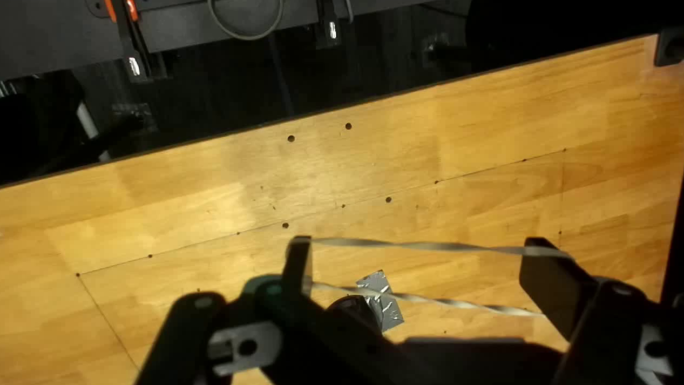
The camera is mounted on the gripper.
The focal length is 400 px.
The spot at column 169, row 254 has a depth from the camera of 59.9 centimeters.
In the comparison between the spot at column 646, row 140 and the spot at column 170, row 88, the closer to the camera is the spot at column 646, row 140.
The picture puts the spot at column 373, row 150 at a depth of 58.9 centimeters.
